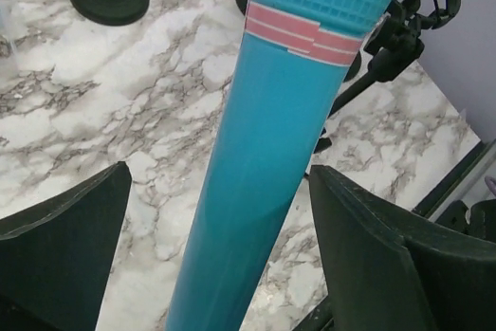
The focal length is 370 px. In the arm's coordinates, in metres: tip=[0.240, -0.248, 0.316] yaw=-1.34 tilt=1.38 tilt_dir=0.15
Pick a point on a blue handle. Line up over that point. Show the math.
Blue handle: at (264, 161)
Spot straight below the gripper: (221, 174)
Offset right in the image: about 0.003 m
Offset up in the image: about -0.008 m, ignoring height (the point only appears above the landing spot because of the viewpoint)
Image right, in the arm's axes = (cos(yaw), sin(yaw)) = (cos(-1.34), sin(-1.34)) = (0.229, -0.973)
Image up, in the arm's axes = (-sin(yaw), cos(yaw)) = (0.973, 0.229)
Move = offset right * image right + offset up * image up = 0.003 * (0.229, -0.973) + (-0.008) * (0.973, 0.229) = (-0.007, -0.005) m
Goal = tip + move = (0.240, -0.248) + (-0.007, -0.005) = (0.233, -0.253) m
Length of the move = sqrt((-0.007)^2 + (-0.005)^2) = 0.009 m
Lined up before the move (within 0.02 m)? 0.009 < 0.02, so yes
